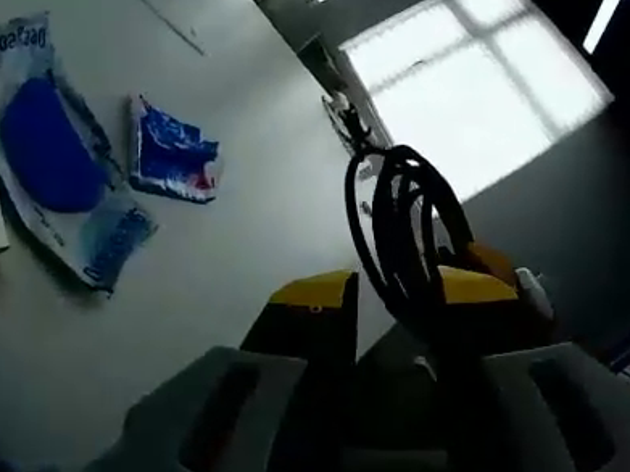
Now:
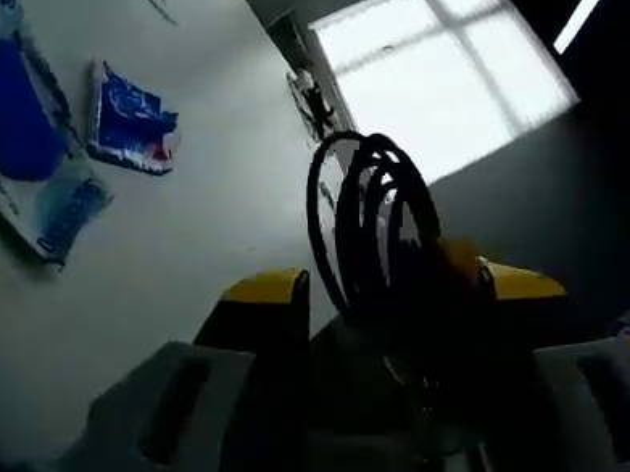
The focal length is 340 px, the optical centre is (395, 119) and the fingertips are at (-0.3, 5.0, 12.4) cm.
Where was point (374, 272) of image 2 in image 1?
[419, 281]
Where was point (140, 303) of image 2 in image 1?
[186, 328]
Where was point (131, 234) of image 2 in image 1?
[175, 261]
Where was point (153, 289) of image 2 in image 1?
[199, 313]
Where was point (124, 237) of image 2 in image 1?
[169, 264]
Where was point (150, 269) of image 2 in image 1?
[196, 295]
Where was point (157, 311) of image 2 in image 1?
[194, 334]
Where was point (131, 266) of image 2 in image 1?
[177, 292]
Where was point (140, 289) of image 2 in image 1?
[187, 314]
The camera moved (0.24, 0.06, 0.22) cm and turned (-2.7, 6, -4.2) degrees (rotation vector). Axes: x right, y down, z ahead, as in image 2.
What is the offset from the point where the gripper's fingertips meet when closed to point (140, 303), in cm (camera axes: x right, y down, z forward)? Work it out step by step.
Same point in image 1: (186, 328)
Lens distortion: too large to triangulate
Estimated depth ≈ 19.1 cm
Right of the camera ≈ -21.2 cm
Down from the camera ≈ 15.3 cm
Offset = (right, down, depth) - fingertips = (-21.2, 15.3, 19.1) - (-0.3, 5.0, 12.4) = (-20.9, 10.3, 6.7) cm
If I closed now, would that point be between the fingertips? no
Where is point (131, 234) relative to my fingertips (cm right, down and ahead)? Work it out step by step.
Same point in image 1: (175, 261)
Lens distortion: too large to triangulate
Estimated depth ≈ 22.4 cm
Right of the camera ≈ -23.8 cm
Down from the camera ≈ 10.3 cm
Offset = (right, down, depth) - fingertips = (-23.8, 10.3, 22.4) - (-0.3, 5.0, 12.4) = (-23.5, 5.3, 10.0) cm
If I closed now, would that point be between the fingertips? no
